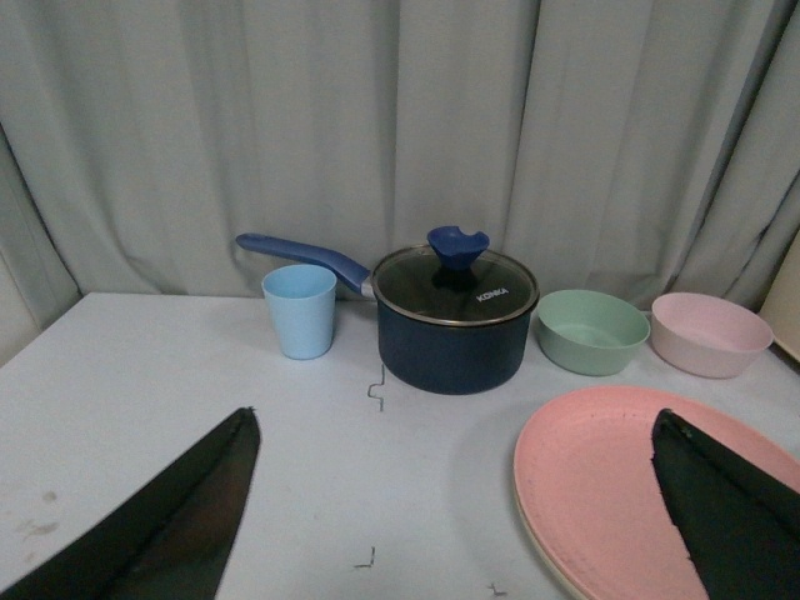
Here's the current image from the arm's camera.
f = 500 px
- fingertip-to-pink plate at (604,531) distance (centimeters): 32.4
